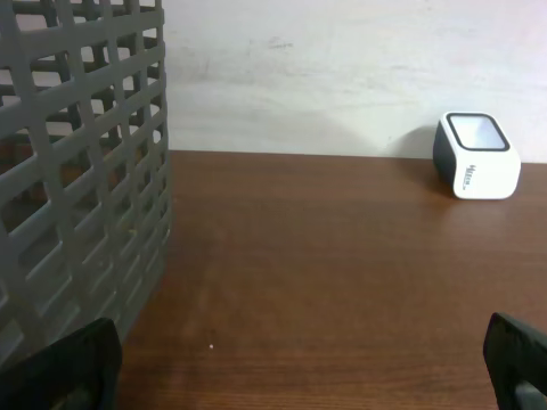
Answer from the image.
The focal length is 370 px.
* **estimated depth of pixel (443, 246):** 40.5 centimetres.
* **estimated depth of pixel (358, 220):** 45.3 centimetres.
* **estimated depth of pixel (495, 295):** 33.6 centimetres.
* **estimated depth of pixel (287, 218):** 45.7 centimetres.
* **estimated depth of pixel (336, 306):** 32.9 centimetres.
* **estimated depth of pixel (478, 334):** 29.9 centimetres.
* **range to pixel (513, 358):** 7.8 centimetres.
